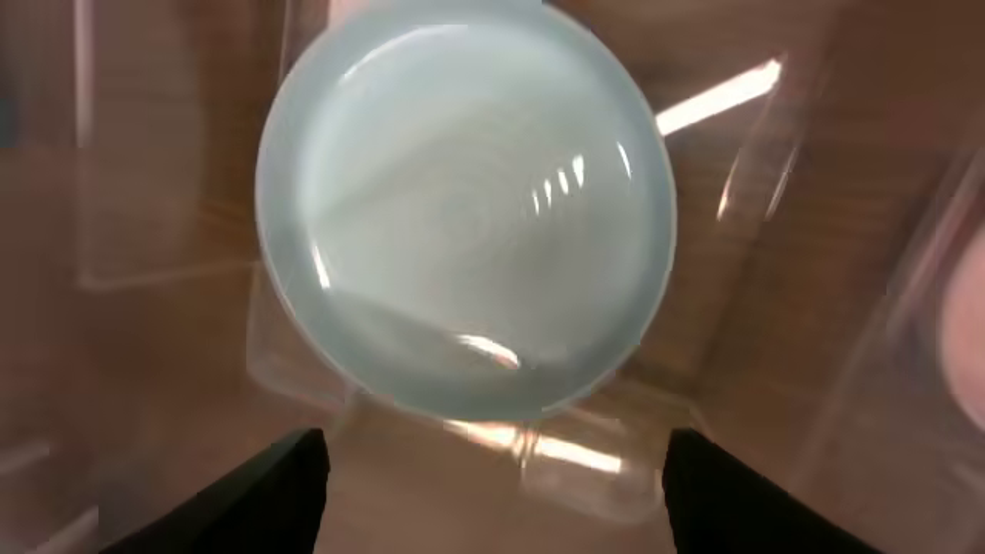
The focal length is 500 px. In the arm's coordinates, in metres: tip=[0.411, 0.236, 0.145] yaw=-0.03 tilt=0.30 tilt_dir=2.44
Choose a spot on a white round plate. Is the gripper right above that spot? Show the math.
White round plate: pixel (467, 210)
Where the gripper would land: (557, 289)
Offset right in the image: about -0.040 m
Offset up in the image: about 0.031 m
Image right, in the arm's axes = (cos(yaw), sin(yaw)) = (cos(-0.03), sin(-0.03)) = (1.000, -0.030)
Image up, in the arm's axes = (-sin(yaw), cos(yaw)) = (0.030, 1.000)
Move = offset right * image right + offset up * image up = -0.040 * (1.000, -0.030) + 0.031 * (0.030, 1.000) = (-0.039, 0.032) m
Goal = tip + move = (0.411, 0.236) + (-0.039, 0.032) = (0.372, 0.268) m
Length of the move = sqrt((-0.039)^2 + 0.032^2) = 0.050 m
Lined up (within 0.02 m)? 0.050 >= 0.02, so no
